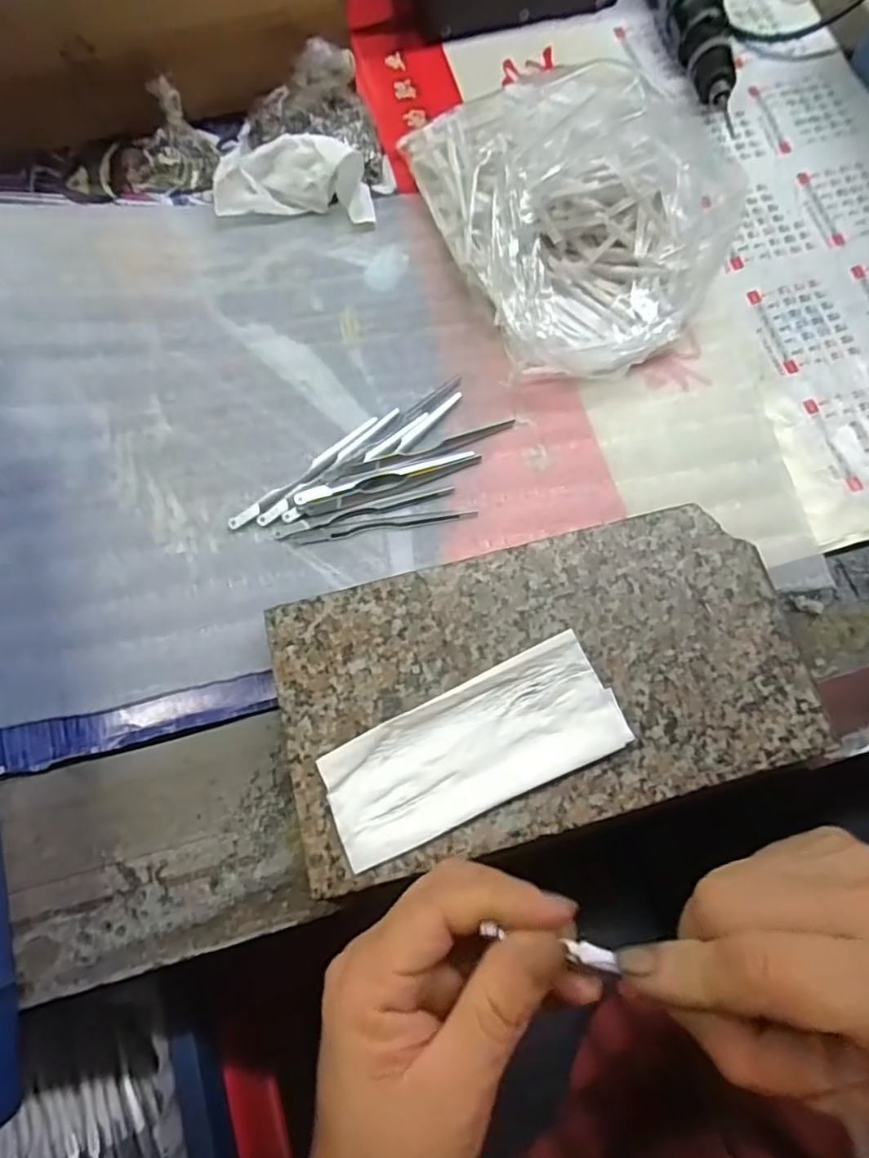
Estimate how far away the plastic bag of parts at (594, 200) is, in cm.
35.6
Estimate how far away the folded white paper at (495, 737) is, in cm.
27.3
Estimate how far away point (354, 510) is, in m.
0.340
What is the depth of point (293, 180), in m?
0.365
